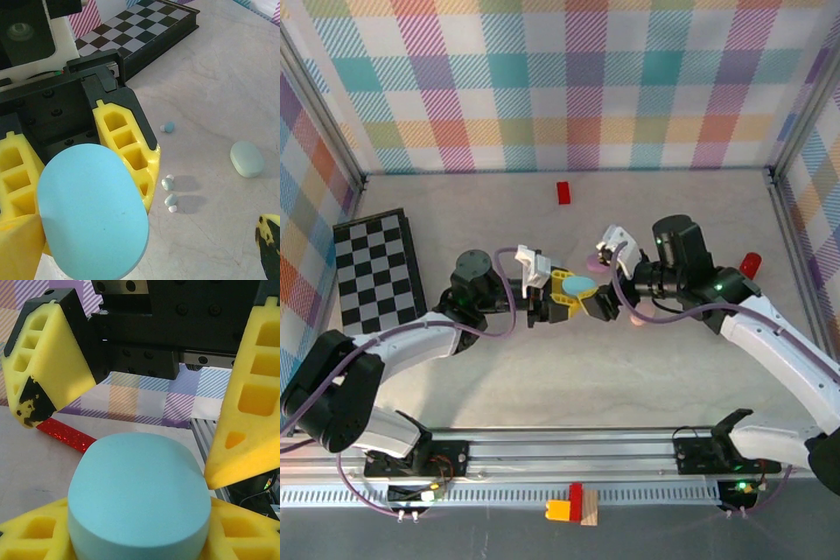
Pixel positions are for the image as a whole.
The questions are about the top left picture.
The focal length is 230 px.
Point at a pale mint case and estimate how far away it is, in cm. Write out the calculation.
Pixel: (247, 158)
Endpoints: (237, 142), (256, 175)
Apparent size = √((256 - 237)² + (175 - 142)²) = 38 px
Physical size ≈ 6.1 cm
Depth = focal length × physical size / apparent size = 230 × 6.1 / 38 = 36.9 cm
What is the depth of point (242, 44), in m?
0.548
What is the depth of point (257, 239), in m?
0.093
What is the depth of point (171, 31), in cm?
54.7
